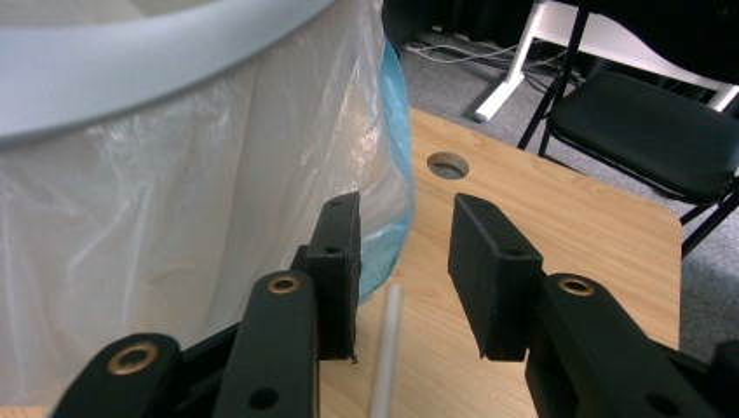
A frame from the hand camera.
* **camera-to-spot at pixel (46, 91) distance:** 6.8 cm
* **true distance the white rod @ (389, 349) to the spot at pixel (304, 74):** 23.0 cm
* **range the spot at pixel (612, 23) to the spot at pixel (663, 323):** 156.6 cm
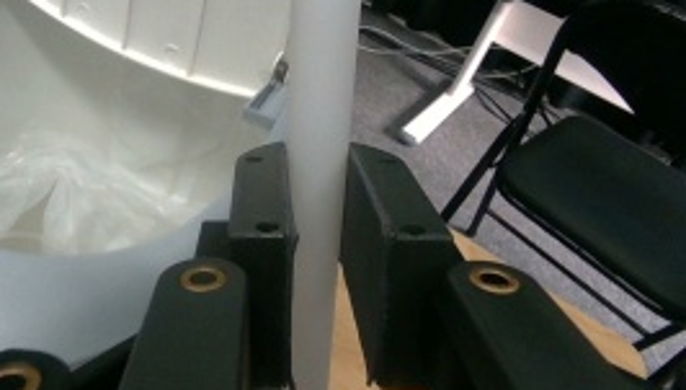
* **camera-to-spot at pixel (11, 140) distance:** 29.0 cm
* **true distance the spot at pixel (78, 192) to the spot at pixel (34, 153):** 3.4 cm
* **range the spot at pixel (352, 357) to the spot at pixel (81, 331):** 33.0 cm
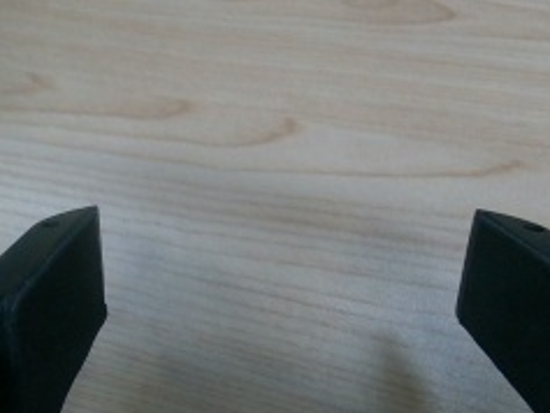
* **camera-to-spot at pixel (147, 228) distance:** 13.1 cm
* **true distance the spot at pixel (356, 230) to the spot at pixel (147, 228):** 5.5 cm
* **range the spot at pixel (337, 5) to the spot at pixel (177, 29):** 5.7 cm
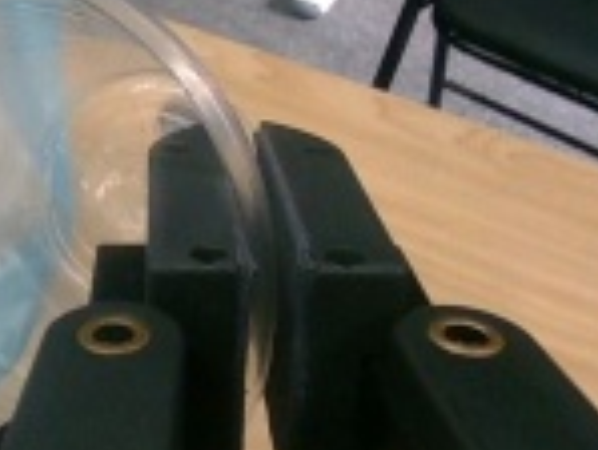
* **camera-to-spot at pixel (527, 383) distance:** 7.0 cm
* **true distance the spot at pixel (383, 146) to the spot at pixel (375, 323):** 42.6 cm
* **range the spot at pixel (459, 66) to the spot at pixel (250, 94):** 102.9 cm
